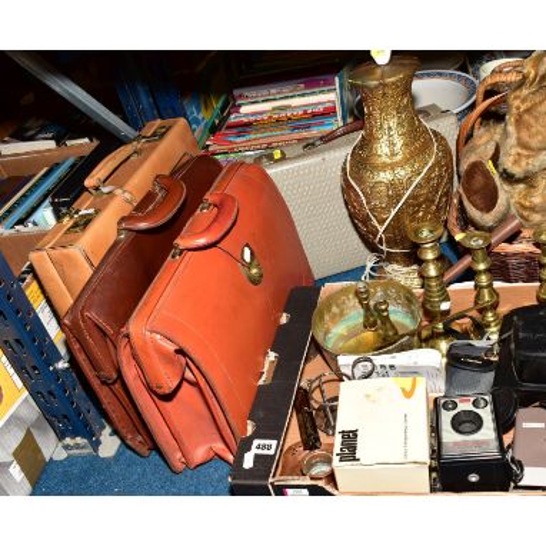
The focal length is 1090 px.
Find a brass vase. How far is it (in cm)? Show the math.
Position in the image: (393, 165)
Edges: (390, 62), (402, 265)
Span in the image = sqrt((402 - 390)^2 + (265 - 62)^2) = 203 px
Physical span ≈ 33.8 cm
Distance from the camera = focal length * physical span / span in the image = 1090 * 33.8 / 203 = 181.5 cm
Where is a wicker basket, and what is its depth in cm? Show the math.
Position in the image: (522, 245)
Edges: (510, 62), (536, 279)
Span in the image = sqrt((536 - 510)^2 + (279 - 62)^2) = 219 px
Physical span ≈ 35.8 cm
Distance from the camera = focal length * physical span / span in the image = 1090 * 35.8 / 219 = 178.2 cm
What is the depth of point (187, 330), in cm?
157.1
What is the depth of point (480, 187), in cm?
177.1
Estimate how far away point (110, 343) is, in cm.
161.7
